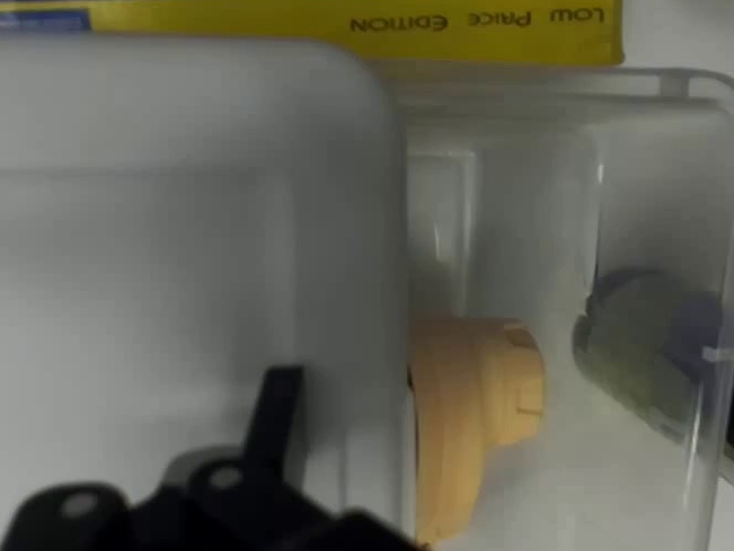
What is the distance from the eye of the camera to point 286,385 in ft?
0.473

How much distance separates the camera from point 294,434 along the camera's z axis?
0.449 feet

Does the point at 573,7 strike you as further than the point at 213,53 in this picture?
Yes

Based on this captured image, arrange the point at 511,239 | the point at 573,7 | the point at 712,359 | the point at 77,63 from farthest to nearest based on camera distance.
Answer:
the point at 511,239 → the point at 573,7 → the point at 712,359 → the point at 77,63

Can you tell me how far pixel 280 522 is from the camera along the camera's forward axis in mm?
101

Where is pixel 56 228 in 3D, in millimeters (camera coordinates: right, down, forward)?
(-53, -8, 140)

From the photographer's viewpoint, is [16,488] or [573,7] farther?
[573,7]

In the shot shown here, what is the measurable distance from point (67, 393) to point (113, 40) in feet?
0.205

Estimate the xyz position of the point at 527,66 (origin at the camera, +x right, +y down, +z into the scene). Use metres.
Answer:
(0.037, -0.048, 0.187)

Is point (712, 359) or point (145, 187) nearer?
point (145, 187)

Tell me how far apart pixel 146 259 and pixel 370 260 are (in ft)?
0.132

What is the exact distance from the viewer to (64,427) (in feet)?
0.485

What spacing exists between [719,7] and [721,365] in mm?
166

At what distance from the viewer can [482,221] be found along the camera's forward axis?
290 millimetres

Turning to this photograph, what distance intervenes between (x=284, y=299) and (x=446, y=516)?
0.107 meters

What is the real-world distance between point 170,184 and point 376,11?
105 millimetres

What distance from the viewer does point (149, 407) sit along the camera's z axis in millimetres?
150

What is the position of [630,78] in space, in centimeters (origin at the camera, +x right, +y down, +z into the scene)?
(5.7, -4.3, 17.7)

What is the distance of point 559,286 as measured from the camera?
282 millimetres

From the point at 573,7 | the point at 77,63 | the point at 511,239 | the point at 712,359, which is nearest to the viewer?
the point at 77,63

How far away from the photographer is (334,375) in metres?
0.154

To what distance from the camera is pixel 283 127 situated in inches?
5.61

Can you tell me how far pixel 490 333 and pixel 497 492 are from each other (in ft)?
0.307
